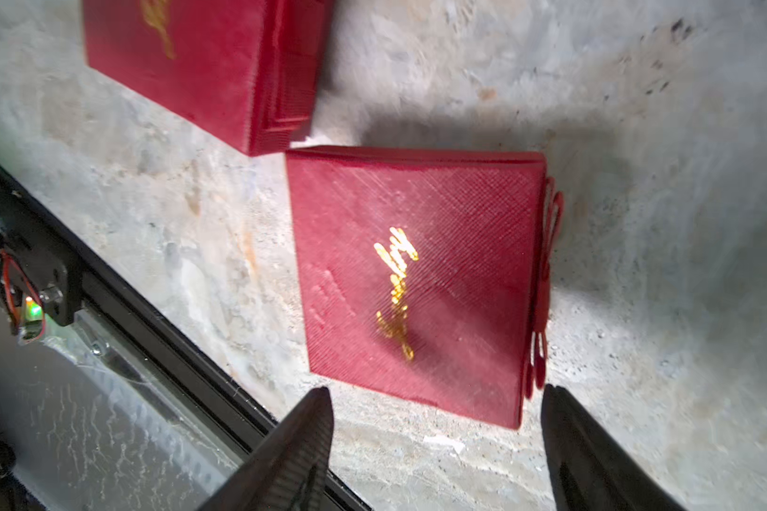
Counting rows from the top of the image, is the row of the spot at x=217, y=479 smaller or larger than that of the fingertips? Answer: larger
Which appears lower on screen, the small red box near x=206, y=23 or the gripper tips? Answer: the gripper tips
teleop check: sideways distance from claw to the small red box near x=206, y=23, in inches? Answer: left: 2.9 in
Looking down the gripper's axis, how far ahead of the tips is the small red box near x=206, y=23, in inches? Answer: 2.2 in
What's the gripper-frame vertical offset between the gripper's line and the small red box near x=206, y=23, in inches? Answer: up: 3.8 in
